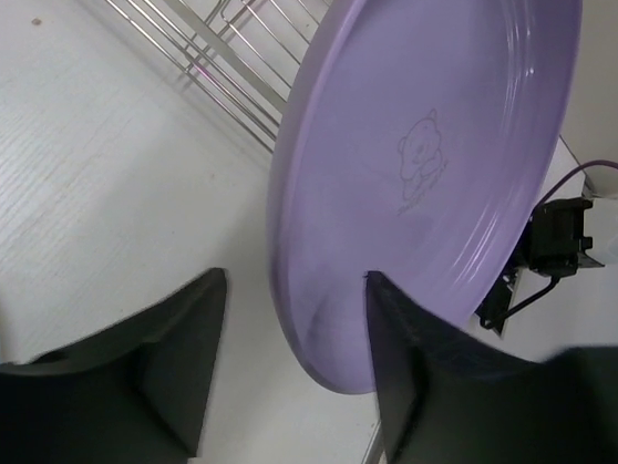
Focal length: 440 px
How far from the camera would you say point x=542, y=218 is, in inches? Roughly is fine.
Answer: 20in
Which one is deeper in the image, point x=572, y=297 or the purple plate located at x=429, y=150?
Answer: point x=572, y=297
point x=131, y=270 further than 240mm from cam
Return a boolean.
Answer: true
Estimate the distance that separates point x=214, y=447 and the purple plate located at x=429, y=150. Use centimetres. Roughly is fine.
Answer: 31cm
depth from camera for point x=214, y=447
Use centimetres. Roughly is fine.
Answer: 37cm
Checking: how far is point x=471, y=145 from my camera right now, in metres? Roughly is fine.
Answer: 0.22m
